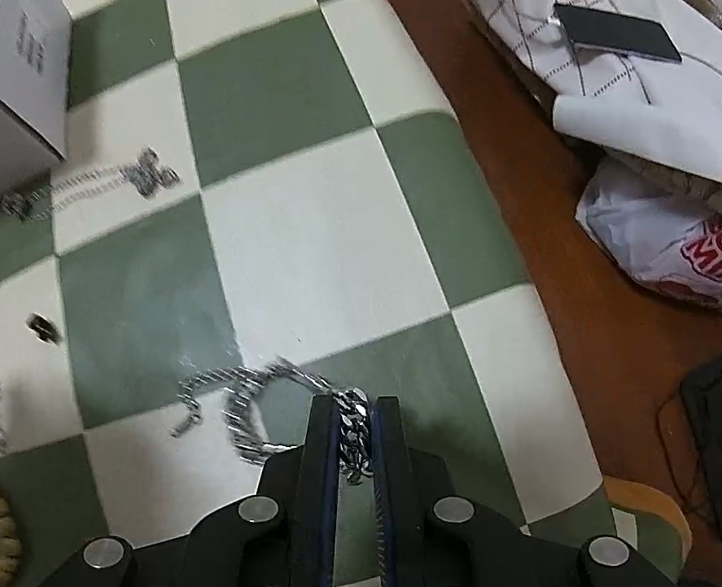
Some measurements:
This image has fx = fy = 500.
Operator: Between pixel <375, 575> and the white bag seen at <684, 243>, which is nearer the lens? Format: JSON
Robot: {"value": "pixel <375, 575>"}
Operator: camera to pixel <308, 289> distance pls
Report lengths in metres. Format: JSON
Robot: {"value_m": 0.185}
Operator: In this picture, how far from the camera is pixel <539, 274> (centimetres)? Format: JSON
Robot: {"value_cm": 63.0}
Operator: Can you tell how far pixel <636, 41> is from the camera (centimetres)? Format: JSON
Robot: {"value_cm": 47.5}
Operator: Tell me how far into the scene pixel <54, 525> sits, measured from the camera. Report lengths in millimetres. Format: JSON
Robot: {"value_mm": 169}
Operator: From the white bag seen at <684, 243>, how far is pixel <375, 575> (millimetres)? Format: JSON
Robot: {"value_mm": 503}
